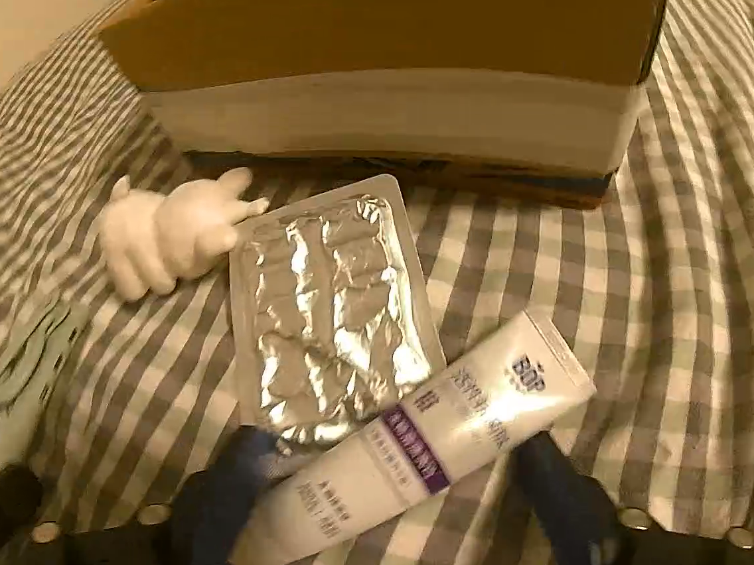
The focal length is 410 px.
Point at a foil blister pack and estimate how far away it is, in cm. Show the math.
Location: (334, 331)
Edge pixels: (236, 342), (424, 293)
Size in pixels = sqrt((424 - 236)^2 + (342 - 293)^2) = 194 px
Real size: about 6.2 cm
Depth = focal length * real size / size in pixels = 410 * 6.2 / 194 = 13.1 cm
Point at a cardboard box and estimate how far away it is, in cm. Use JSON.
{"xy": [470, 64], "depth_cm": 10.0}
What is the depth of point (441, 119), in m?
0.12
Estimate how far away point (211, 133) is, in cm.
15.3
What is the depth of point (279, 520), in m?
0.09
